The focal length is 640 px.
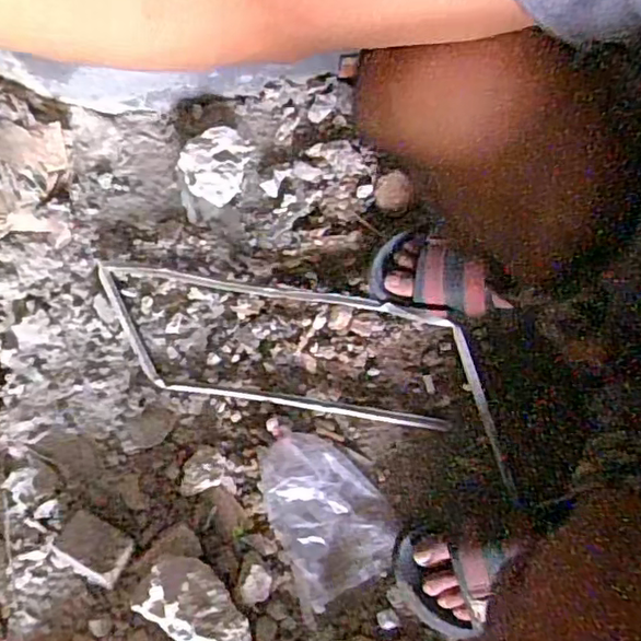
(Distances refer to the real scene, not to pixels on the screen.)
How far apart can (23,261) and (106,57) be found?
417mm

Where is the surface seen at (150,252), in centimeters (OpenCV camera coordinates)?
(-19.3, -7.7, 72.3)

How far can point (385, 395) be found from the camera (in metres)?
0.685

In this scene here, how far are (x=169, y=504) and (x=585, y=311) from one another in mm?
457

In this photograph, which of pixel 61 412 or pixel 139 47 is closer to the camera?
pixel 139 47

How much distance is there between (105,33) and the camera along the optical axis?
1.067 ft

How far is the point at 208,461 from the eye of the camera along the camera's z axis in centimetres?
64.0

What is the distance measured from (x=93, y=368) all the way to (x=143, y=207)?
194 millimetres

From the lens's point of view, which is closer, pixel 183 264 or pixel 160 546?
pixel 160 546

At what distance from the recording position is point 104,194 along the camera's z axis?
2.424 feet

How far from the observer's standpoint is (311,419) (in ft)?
2.205

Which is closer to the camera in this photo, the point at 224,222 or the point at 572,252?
the point at 572,252

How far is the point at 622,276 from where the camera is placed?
2.033ft

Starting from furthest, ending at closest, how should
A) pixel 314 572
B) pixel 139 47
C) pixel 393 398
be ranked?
pixel 393 398
pixel 314 572
pixel 139 47

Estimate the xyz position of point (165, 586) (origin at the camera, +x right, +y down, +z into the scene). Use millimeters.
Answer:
(-136, 233, 560)

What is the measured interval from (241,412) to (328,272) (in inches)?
7.21

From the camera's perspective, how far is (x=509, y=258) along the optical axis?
0.673 metres

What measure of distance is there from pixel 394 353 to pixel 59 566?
399 millimetres

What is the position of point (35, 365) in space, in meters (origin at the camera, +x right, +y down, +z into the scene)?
(-0.305, 0.049, 0.683)

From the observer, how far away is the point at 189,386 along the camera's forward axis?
67.6 centimetres

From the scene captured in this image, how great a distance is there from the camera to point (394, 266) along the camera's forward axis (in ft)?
2.313

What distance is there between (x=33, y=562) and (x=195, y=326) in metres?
0.281

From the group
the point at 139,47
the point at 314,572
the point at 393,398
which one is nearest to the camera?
the point at 139,47
